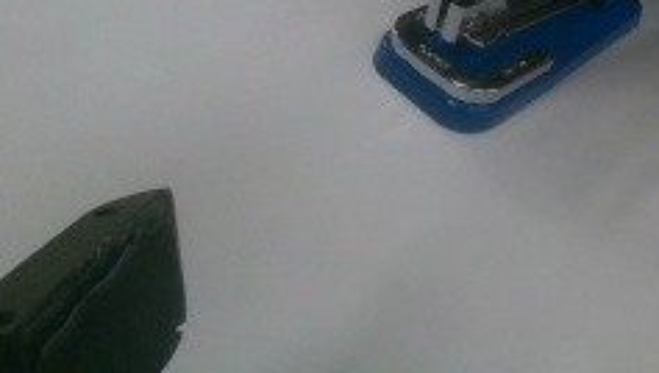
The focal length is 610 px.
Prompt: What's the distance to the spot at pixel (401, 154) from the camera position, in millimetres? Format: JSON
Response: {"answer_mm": 211}

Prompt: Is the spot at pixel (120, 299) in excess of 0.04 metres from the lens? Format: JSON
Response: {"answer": true}

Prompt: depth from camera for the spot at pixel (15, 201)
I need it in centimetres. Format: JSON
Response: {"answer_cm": 18.6}

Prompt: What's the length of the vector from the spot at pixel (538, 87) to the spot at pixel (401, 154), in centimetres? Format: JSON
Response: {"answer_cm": 6.4}

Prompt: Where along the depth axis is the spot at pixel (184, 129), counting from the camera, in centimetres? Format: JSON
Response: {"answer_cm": 21.1}

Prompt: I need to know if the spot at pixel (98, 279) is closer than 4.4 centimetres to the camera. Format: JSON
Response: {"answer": false}

